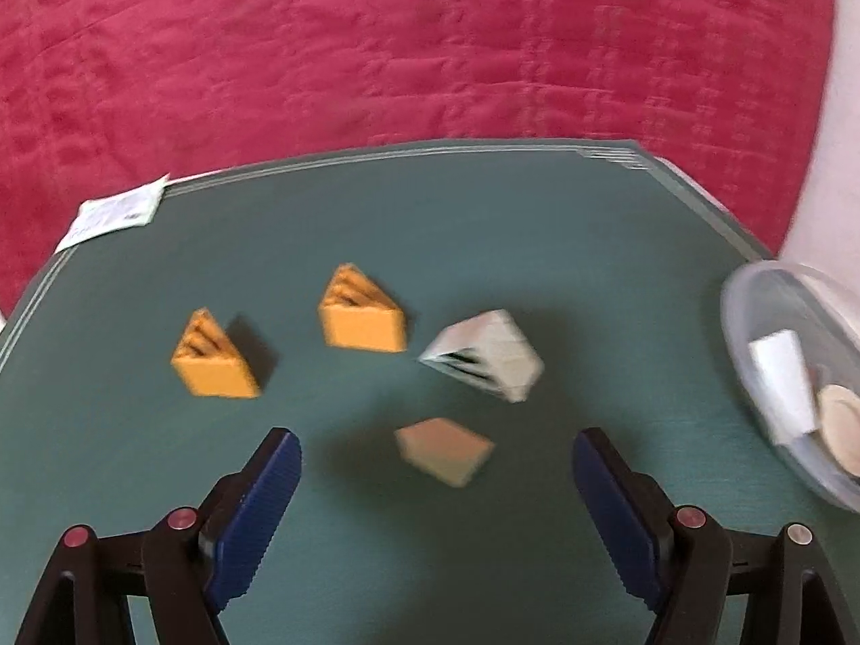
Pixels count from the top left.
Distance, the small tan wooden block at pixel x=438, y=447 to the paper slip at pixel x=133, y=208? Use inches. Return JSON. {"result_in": 17.4}
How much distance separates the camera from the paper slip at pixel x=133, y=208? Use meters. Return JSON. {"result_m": 0.377}
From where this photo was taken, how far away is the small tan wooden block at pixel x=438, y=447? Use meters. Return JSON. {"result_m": 0.189}
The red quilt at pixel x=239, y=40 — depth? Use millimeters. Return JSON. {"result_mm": 370}
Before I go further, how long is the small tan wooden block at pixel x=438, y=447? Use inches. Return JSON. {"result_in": 1.6}
